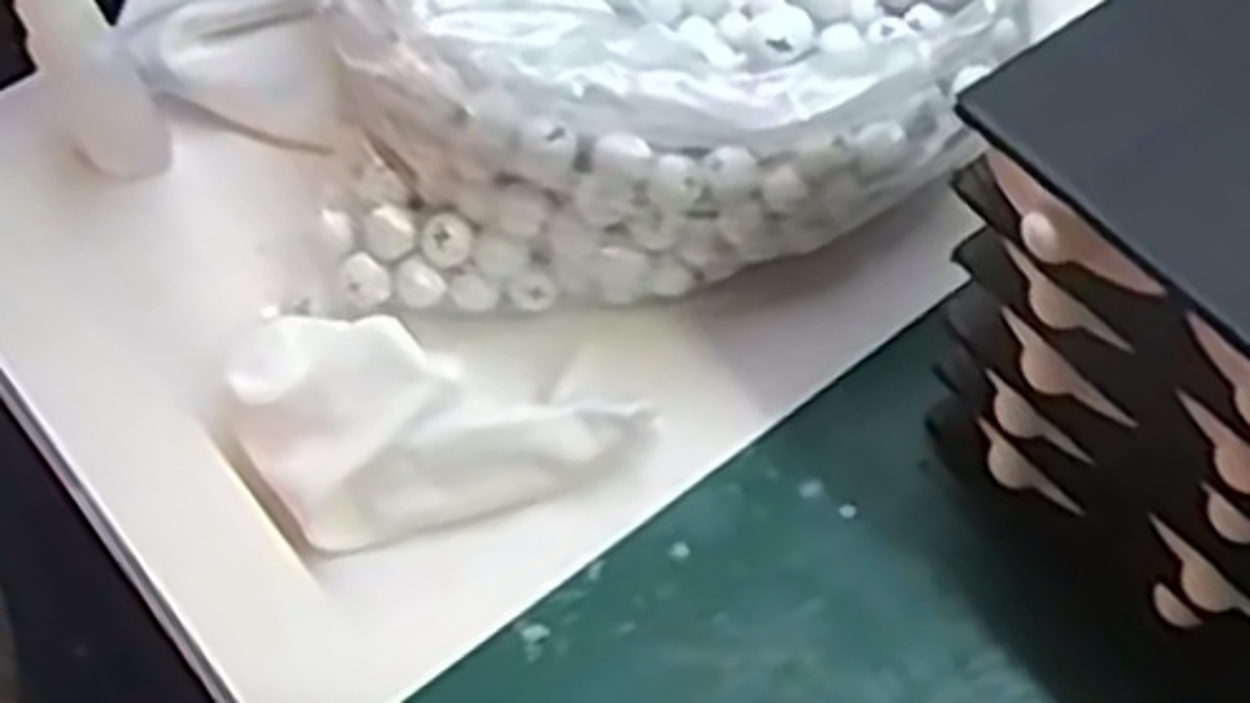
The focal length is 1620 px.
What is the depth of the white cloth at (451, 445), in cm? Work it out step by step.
Edges: (227, 422), (650, 422)
Actual size ≈ 12.4 cm
Apparent size = 650 − 227 = 423 px
Distance = focal length × actual size / apparent size = 1620 × 12.4 / 423 = 47.5 cm
